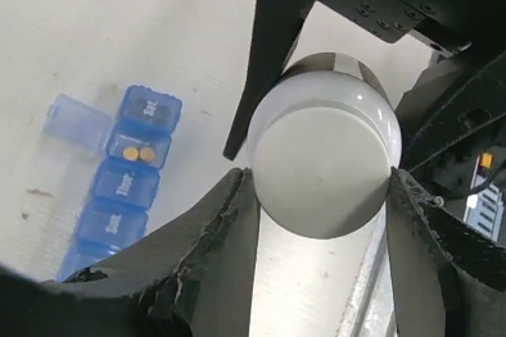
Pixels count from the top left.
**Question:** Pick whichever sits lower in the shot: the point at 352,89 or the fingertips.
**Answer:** the fingertips

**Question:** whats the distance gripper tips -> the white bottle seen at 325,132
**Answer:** 2.0 centimeters

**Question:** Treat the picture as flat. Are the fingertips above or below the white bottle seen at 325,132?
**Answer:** below

